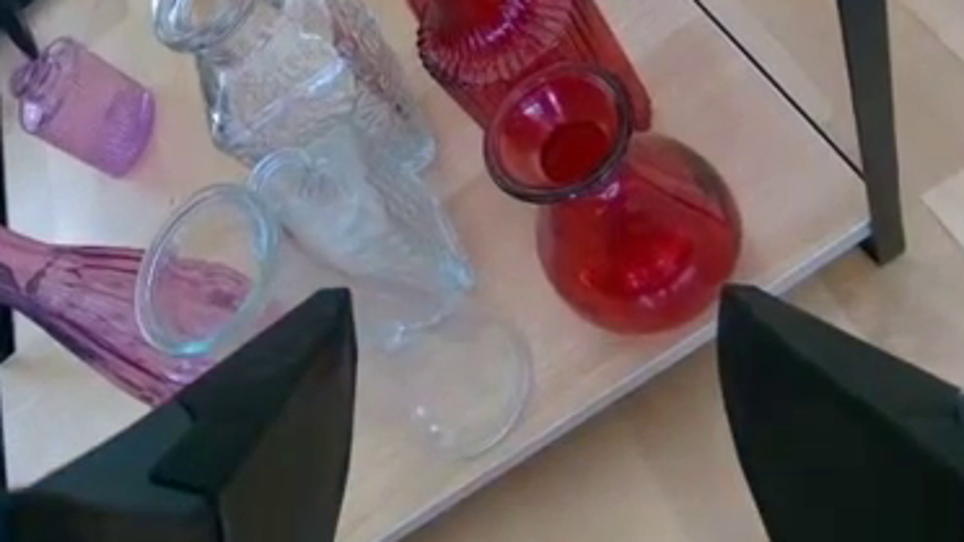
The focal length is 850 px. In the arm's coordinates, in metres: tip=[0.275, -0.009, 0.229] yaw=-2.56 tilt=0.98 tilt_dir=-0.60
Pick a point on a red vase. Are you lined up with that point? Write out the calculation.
Red vase: at (636, 221)
Going straight down, the gripper lands at: (829, 537)
Error right in the picture ≈ -0.024 m
Error up in the picture ≈ 0.080 m
Picture right, in the arm's axes = (cos(yaw), sin(yaw)) = (cos(-2.56), sin(-2.56)) = (-0.836, -0.549)
Picture up, in the arm's axes = (-sin(yaw), cos(yaw)) = (0.549, -0.836)
Move = error right × picture right + error up × picture up = -0.024 × (-0.836, -0.549) + 0.080 × (0.549, -0.836) = (0.064, -0.054) m
Target = tip + move = (0.275, -0.009) + (0.064, -0.054) = (0.339, -0.063) m
Distance to move = √(0.064² + (-0.054)²) = 0.084 m
Lined up (within 0.02 m)? 0.084 ≥ 0.02, so no
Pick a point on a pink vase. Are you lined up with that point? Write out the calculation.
Pink vase: at (66, 286)
Going straight down, the gripper lands at: (829, 537)
Error right in the picture ≈ -0.220 m
Error up in the picture ≈ 0.080 m
Picture right, in the arm's axes = (cos(yaw), sin(yaw)) = (cos(-2.56), sin(-2.56)) = (-0.836, -0.549)
Picture up, in the arm's axes = (-sin(yaw), cos(yaw)) = (0.549, -0.836)
Move = error right × picture right + error up × picture up = -0.220 × (-0.836, -0.549) + 0.080 × (0.549, -0.836) = (0.228, 0.054) m
Target = tip + move = (0.275, -0.009) + (0.228, 0.054) = (0.503, 0.045) m
Distance to move = √(0.228² + 0.054²) = 0.234 m
Lined up (within 0.02 m)? 0.234 ≥ 0.02, so no
